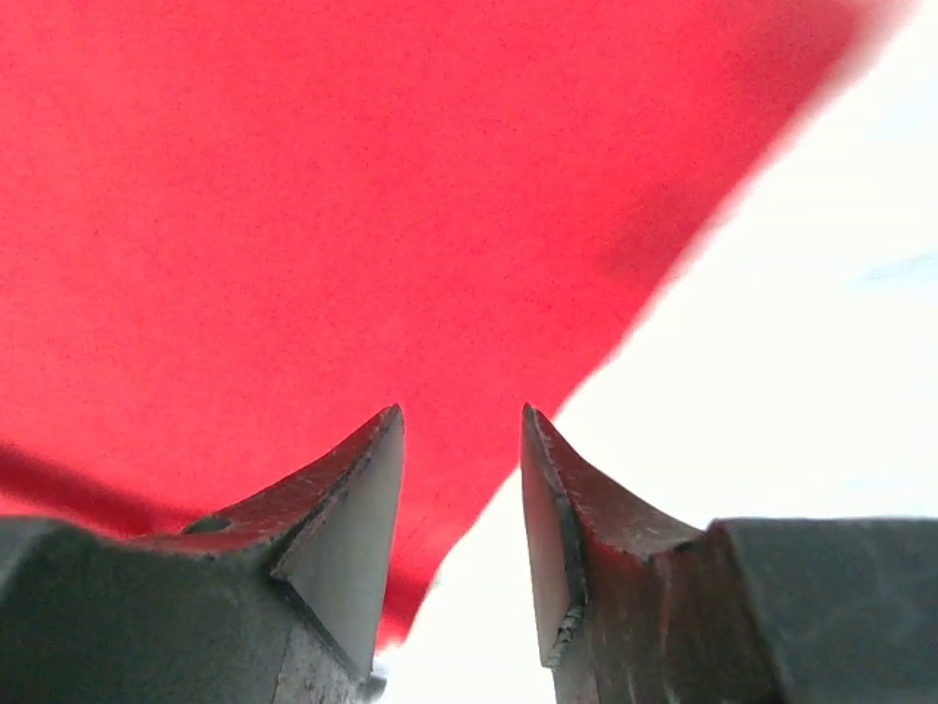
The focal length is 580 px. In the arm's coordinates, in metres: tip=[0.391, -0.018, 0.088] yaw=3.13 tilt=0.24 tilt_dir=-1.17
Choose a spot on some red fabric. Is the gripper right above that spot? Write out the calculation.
Red fabric: pixel (287, 219)
Going straight down, the gripper lands at: (486, 279)
Error right in the picture ≈ -0.069 m
Error up in the picture ≈ 0.020 m
Picture right, in the arm's axes = (cos(yaw), sin(yaw)) = (cos(3.13), sin(3.13)) = (-1.000, 0.012)
Picture up, in the arm's axes = (-sin(yaw), cos(yaw)) = (-0.012, -1.000)
Move = error right * picture right + error up * picture up = -0.069 * (-1.000, 0.012) + 0.020 * (-0.012, -1.000) = (0.069, -0.021) m
Target = tip + move = (0.391, -0.018) + (0.069, -0.021) = (0.460, -0.039) m
Distance to move = sqrt(0.069^2 + (-0.021)^2) = 0.072 m
Lined up (within 0.02 m)? 0.072 >= 0.02, so no
